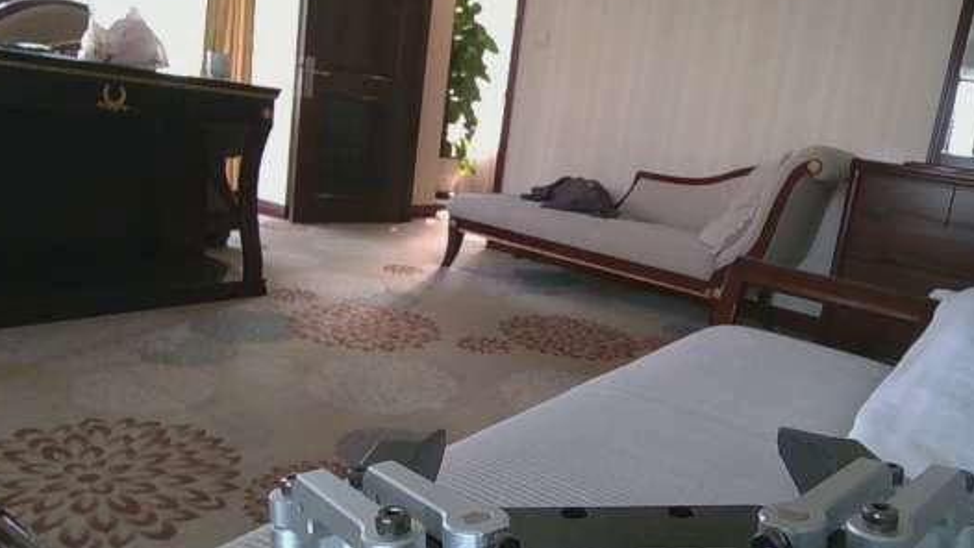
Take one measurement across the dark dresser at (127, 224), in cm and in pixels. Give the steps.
Physical size ≈ 80.2 cm
Edge pixels: (127, 67), (127, 310)
Apparent size = 310 - 67 = 243 px
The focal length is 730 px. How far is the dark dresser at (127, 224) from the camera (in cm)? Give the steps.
Depth = focal length * physical size / apparent size = 730 * 80.2 / 243 = 240.9 cm
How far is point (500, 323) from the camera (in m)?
3.007
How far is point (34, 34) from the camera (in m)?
3.346
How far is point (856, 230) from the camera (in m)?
3.060
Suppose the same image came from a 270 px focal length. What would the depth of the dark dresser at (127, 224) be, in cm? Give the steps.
Depth = focal length * physical size / apparent size = 270 * 80.2 / 243 = 89.1 cm
